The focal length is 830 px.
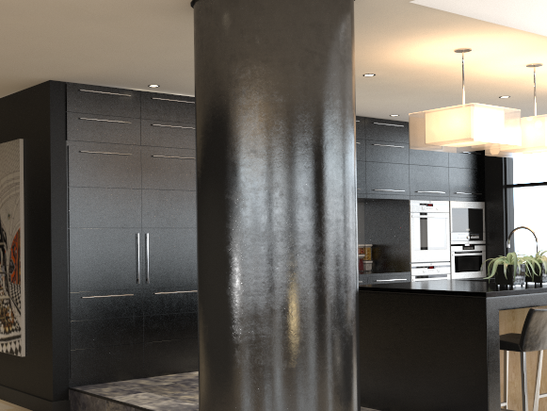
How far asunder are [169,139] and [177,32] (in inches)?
85.9

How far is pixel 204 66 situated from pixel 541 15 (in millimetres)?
2500

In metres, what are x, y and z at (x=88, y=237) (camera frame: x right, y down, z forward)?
(-1.54, 0.26, 6.82)

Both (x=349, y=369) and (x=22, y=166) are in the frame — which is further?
(x=22, y=166)

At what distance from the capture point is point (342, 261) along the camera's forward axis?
14.5 feet

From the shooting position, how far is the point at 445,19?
5210 mm

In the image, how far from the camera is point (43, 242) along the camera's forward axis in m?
6.72

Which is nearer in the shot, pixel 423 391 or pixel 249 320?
pixel 249 320

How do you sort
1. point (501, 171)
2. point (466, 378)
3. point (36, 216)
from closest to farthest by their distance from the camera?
1. point (466, 378)
2. point (36, 216)
3. point (501, 171)

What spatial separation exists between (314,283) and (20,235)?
356 cm

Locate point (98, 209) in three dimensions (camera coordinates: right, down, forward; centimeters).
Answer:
(-147, 4, 690)

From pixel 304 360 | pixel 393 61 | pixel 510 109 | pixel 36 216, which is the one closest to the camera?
pixel 304 360

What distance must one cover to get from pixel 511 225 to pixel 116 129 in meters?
5.43

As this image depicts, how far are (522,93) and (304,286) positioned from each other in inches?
176

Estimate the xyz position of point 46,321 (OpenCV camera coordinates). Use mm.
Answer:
(-1856, 952, 6661)

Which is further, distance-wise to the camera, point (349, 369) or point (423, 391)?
point (423, 391)

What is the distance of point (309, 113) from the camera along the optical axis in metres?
4.38

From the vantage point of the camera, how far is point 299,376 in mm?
4310

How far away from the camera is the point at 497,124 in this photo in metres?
5.83

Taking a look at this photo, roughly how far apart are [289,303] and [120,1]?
6.25 ft

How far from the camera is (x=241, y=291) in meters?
4.36

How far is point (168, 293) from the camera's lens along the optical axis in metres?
7.32

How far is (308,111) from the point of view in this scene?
4.38 m
